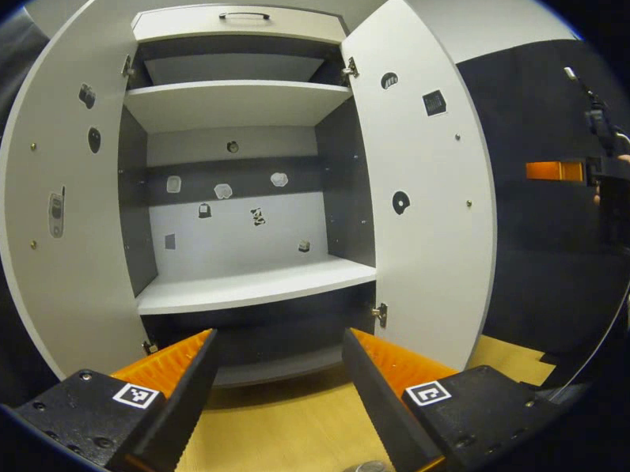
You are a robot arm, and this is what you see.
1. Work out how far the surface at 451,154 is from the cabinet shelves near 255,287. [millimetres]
421
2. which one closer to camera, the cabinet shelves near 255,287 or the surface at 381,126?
surface at 381,126
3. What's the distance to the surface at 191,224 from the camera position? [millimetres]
577
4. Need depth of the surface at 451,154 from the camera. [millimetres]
284
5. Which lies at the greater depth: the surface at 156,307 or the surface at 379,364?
surface at 156,307
